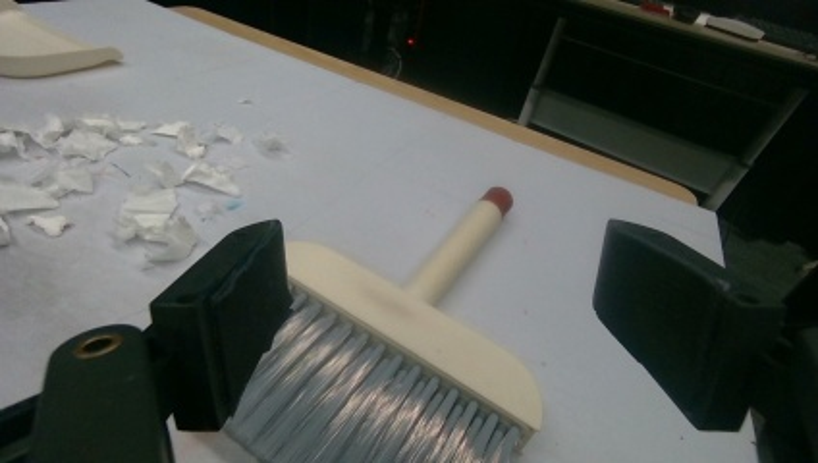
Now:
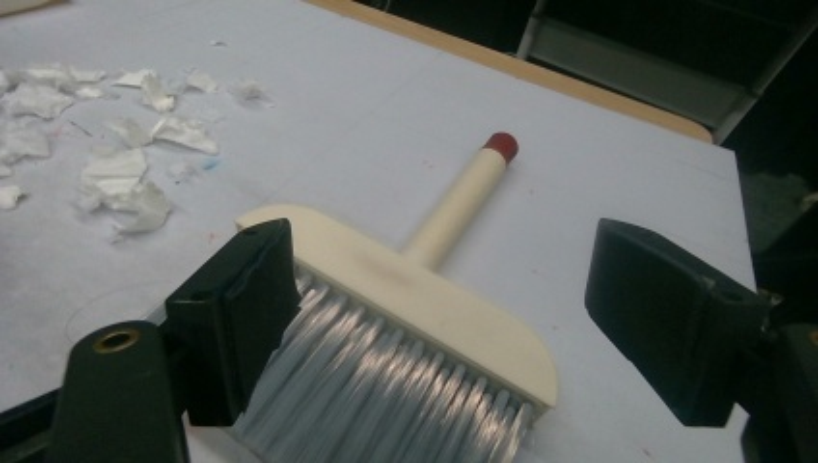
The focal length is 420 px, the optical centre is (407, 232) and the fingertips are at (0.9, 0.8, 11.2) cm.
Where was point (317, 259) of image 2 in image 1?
[326, 289]
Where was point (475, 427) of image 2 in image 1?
[465, 447]
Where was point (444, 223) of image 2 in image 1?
[443, 264]
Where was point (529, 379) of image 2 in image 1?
[517, 404]
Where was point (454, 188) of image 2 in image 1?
[453, 234]
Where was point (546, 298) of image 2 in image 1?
[537, 336]
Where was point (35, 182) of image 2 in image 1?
[79, 214]
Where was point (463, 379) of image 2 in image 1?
[456, 402]
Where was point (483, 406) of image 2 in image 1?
[473, 429]
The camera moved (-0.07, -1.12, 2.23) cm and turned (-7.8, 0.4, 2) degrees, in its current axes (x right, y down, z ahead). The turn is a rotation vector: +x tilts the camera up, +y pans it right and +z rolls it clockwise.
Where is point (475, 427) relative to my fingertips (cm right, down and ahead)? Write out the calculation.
Match in image 1: (465, 447)
Lens distortion: small
Corrected for the turn = (465, 447) rotated by (7.8, -0.4, -2) degrees = (465, 377)
Parallax in y = 377 − 427 = -50 px
Pixels from centre = 377 − 232 = 145 px
Depth = (focal length × move down − pixels from centre × move ahead) ÷ parallax = (420 × (-1.12) − 145 × 2.23) ÷ (-50) = (-470.4 − 323.35) ÷ (-50) = -793.75 ÷ (-50) = 15.9 cm
Right of the camera = (x − centre x) × depth ÷ focal length = (475 − 407) × 15.9 ÷ 420 = 2.6 cm
Down from the camera = (y − centre y) × depth ÷ focal length = (427 − 232) × 15.9 ÷ 420 = 7.4 cm
Offset = (right, down, depth) − fingertips = (2.6, 7.4, 15.9) − (0.9, 0.8, 11.2) = (1.7, 6.6, 4.7) cm
Is that point where the fingertips would close? no
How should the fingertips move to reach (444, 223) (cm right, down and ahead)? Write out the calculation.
Match in image 1: (443, 264)
Lens distortion: small
Corrected for the turn = (443, 264) rotated by (7.8, -0.4, -2) degrees = (440, 206)
Parallax in y = 206 − 223 = -17 px
Pixels from centre = 206 − 232 = -26 px
Depth = (focal length × move down − pixels from centre × move ahead) ÷ parallax = (420 × (-1.12) − (-26) × 2.23) ÷ (-17) = (-470.4 − (-57.98)) ÷ (-17) = -412.42 ÷ (-17) = 24.3 cm
Right of the camera = (x − centre x) × depth ÷ focal length = (444 − 407) × 24.3 ÷ 420 = 2.1 cm
Down from the camera = (y − centre y) × depth ÷ focal length = (223 − 232) × 24.3 ÷ 420 = -0.5 cm
Offset = (right, down, depth) − fingertips = (2.1, -0.5, 24.3) − (0.9, 0.8, 11.2) = (1.2, -1.3, 13.1) cm
Is that point where the fingertips would close? no
